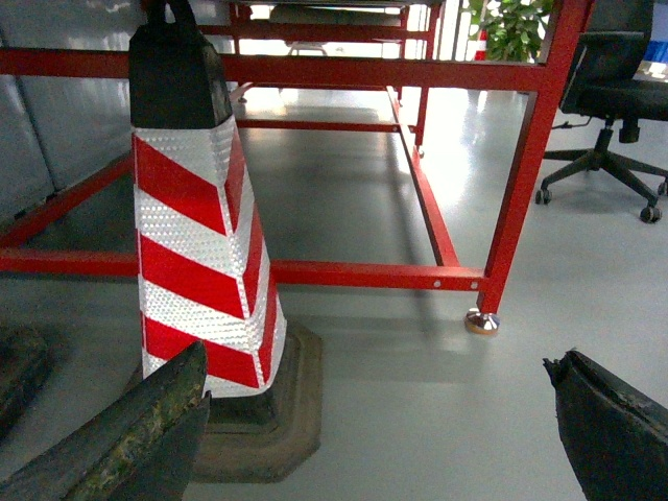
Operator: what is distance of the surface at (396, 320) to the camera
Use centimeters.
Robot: approx. 99.5 centimeters
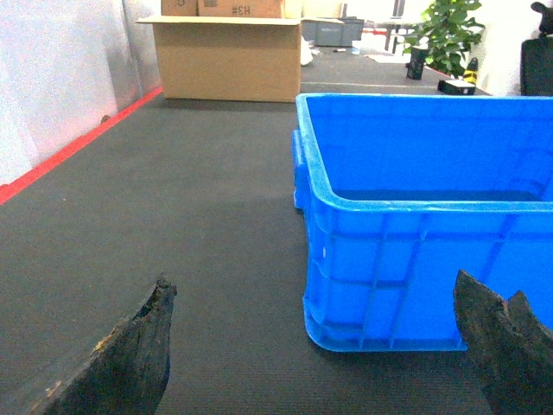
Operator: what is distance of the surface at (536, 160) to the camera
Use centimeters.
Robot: approx. 55.3 centimeters
